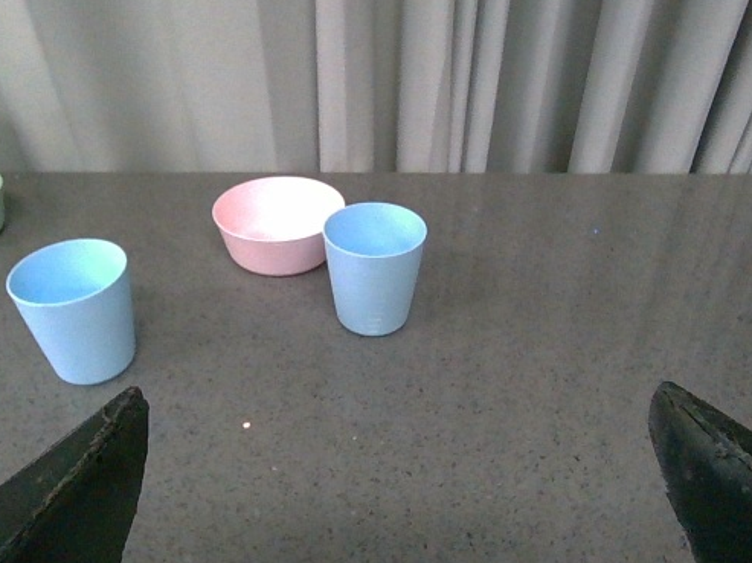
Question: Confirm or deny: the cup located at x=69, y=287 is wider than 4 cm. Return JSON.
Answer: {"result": true}

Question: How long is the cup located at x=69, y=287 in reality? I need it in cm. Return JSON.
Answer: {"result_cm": 10.2}

